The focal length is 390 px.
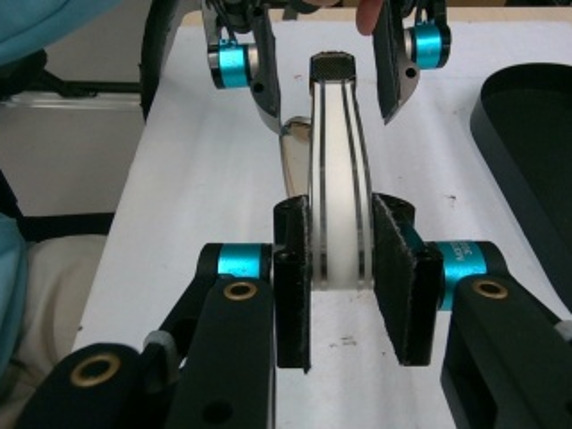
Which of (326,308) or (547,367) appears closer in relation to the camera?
(547,367)

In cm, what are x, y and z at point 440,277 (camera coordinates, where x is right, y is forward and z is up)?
(2.8, 6.8, -1.1)

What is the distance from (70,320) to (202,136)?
8.75 inches

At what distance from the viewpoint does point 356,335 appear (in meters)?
0.231

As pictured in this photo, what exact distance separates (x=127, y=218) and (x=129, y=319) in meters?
0.082

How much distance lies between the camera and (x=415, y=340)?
0.243 ft

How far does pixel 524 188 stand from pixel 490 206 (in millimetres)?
29

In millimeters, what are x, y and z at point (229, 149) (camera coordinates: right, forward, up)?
(-49, 340, 57)

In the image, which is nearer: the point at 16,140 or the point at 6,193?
the point at 6,193

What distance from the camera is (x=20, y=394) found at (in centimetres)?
36.8

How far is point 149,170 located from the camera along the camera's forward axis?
1.063 ft

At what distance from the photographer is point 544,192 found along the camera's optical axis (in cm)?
30.1

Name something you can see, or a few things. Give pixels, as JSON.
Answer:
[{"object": "bar", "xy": [336, 161]}]

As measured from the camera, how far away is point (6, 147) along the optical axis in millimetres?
1229

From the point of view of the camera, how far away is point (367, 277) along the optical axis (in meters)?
0.087

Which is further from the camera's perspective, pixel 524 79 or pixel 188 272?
pixel 524 79

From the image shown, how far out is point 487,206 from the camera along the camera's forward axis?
0.964ft

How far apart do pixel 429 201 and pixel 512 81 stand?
0.184 meters
